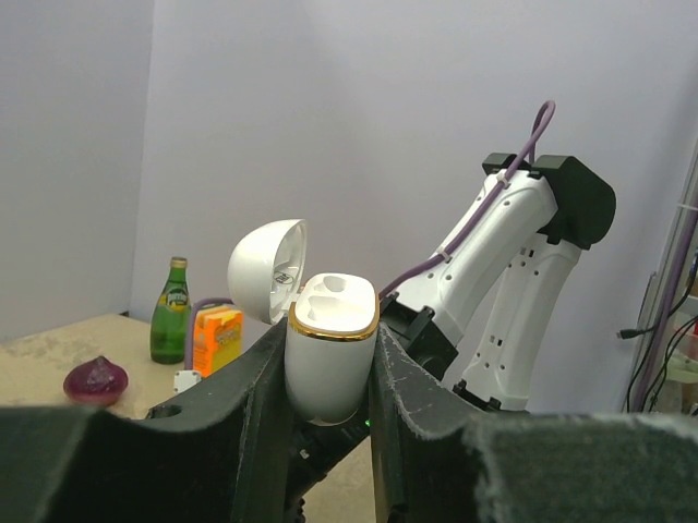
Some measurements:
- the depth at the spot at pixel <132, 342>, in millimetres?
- That's 804 mm.
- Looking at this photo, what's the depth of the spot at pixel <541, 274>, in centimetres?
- Close to 44.4 cm.
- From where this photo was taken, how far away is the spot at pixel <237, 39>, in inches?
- About 32.8 in from the camera.
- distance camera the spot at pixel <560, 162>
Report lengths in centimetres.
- 39.2 cm or so.
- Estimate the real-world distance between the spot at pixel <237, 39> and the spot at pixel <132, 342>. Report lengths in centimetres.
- It comes to 62.4 cm.
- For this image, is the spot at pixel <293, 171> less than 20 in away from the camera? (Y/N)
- N.
